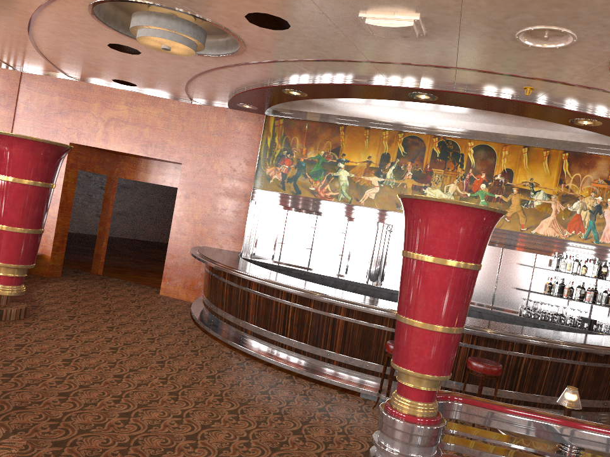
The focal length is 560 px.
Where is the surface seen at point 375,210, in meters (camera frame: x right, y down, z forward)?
(1.17, -0.29, 9.36)

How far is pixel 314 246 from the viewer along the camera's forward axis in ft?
32.6

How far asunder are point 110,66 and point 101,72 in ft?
2.16

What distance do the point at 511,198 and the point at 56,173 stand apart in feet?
24.4

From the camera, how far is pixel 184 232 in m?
10.2

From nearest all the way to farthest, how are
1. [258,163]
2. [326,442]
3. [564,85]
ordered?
1. [326,442]
2. [564,85]
3. [258,163]

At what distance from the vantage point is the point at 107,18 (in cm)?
626

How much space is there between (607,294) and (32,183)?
8095mm

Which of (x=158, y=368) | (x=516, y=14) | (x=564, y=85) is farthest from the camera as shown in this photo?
(x=158, y=368)

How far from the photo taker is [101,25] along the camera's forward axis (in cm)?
636

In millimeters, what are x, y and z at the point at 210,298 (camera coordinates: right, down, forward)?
(-1415, 1055, 8411)

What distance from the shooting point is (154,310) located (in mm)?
8869

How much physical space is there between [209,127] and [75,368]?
5.63 m

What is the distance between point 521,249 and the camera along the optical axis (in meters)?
8.83

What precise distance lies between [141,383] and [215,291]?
9.21 feet

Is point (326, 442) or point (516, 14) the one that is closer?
point (516, 14)

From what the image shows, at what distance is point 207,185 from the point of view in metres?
10.1

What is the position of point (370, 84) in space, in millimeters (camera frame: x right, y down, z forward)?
(771, -1700, 6653)

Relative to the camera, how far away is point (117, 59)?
314 inches

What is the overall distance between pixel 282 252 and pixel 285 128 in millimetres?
2206

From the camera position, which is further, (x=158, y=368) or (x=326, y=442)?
(x=158, y=368)

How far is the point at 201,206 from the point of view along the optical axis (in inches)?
399

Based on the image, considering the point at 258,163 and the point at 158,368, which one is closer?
the point at 158,368
